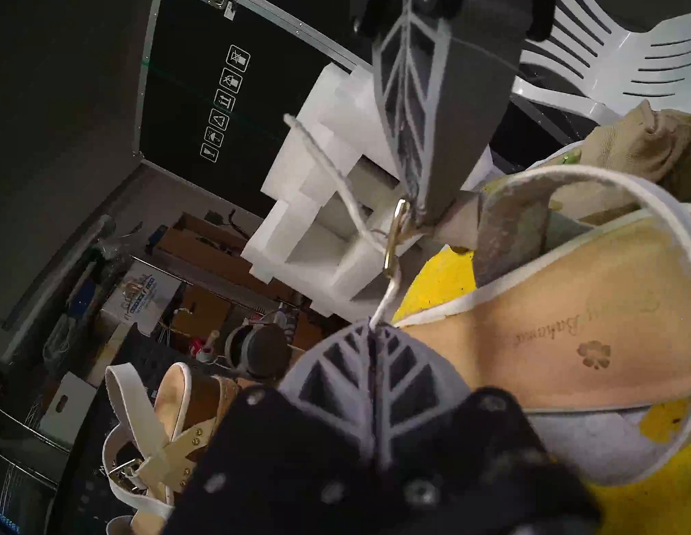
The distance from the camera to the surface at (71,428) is 1.42 meters.
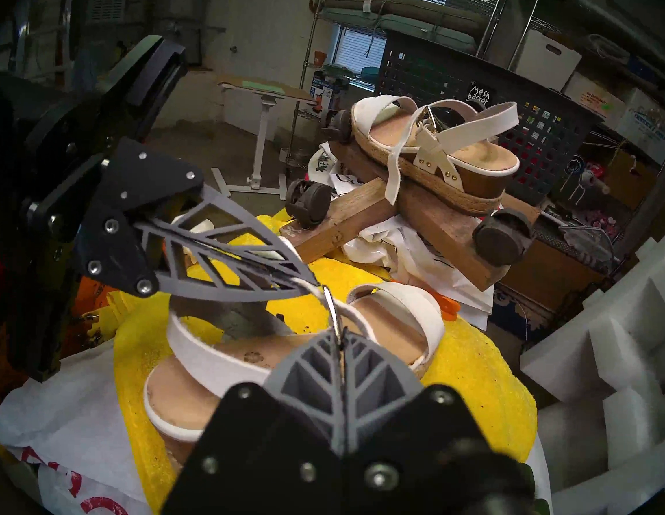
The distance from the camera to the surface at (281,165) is 2.55 meters.
